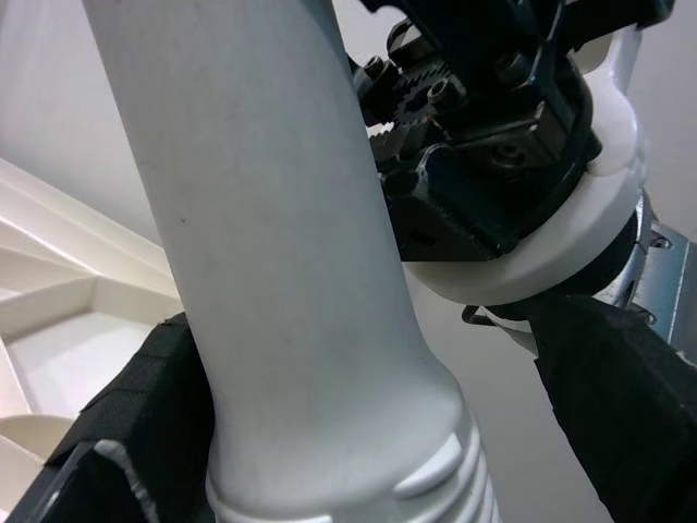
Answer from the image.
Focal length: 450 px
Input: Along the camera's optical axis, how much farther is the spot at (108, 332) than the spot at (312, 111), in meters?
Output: 0.285 m.
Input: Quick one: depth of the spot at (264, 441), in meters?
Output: Maybe 0.066 m.
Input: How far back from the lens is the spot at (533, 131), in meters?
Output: I'd say 0.079 m.
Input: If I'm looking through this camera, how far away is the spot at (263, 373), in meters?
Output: About 0.067 m from the camera.
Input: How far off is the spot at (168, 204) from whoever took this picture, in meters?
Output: Approximately 0.065 m.
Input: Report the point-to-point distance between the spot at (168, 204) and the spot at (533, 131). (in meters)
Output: Estimated: 0.063 m.
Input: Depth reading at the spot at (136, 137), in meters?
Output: I'd say 0.064 m.
